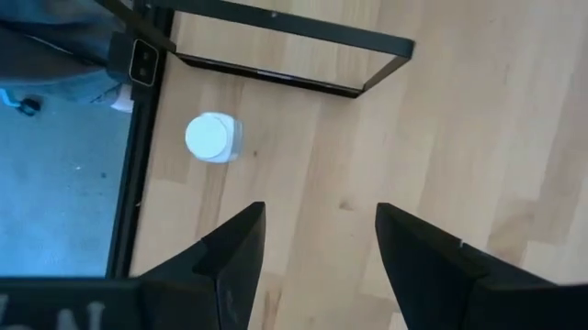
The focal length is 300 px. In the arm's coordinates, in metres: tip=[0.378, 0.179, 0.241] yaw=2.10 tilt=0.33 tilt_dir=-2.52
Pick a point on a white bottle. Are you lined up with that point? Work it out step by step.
White bottle: pixel (215, 129)
Going straight down, the gripper lands at: (308, 171)
Gap right in the picture ≈ -0.087 m
Gap up in the picture ≈ 0.043 m
Picture right, in the arm's axes = (cos(yaw), sin(yaw)) = (cos(2.10), sin(2.10)) = (-0.505, 0.863)
Picture up, in the arm's axes = (-sin(yaw), cos(yaw)) = (-0.863, -0.505)
Move = gap right × picture right + gap up × picture up = -0.087 × (-0.505, 0.863) + 0.043 × (-0.863, -0.505) = (0.007, -0.097) m
Target = tip + move = (0.378, 0.179) + (0.007, -0.097) = (0.385, 0.082) m
Distance to move = √(0.007² + (-0.097)²) = 0.097 m
Lined up (within 0.02 m)? 0.097 ≥ 0.02, so no
